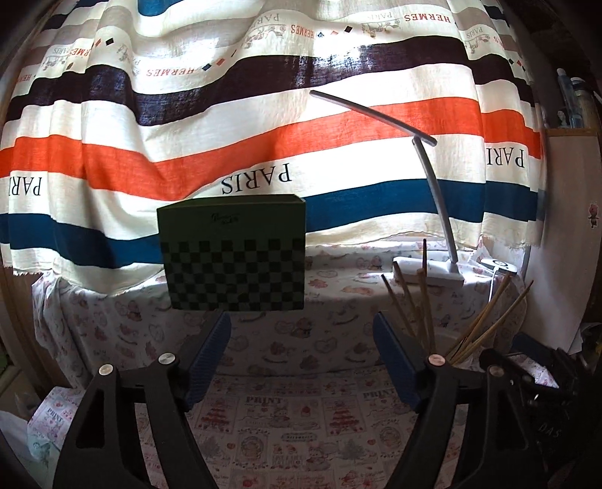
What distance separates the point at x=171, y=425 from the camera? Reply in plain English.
The point at x=171, y=425 sits 4.3 centimetres from the camera.
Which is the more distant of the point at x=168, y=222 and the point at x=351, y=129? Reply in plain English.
Comparing how far the point at x=168, y=222 and the point at x=351, y=129 are from the camera, the farther is the point at x=351, y=129.
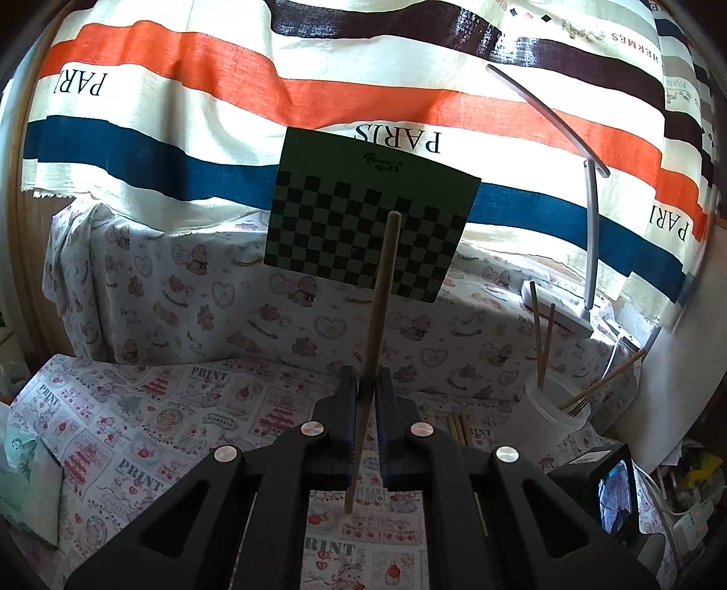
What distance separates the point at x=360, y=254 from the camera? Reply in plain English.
The point at x=360, y=254 sits 25.2 centimetres from the camera.
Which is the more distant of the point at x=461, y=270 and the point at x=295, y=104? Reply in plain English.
Comparing how far the point at x=461, y=270 and the point at x=295, y=104 are from the camera, the farther is the point at x=461, y=270.
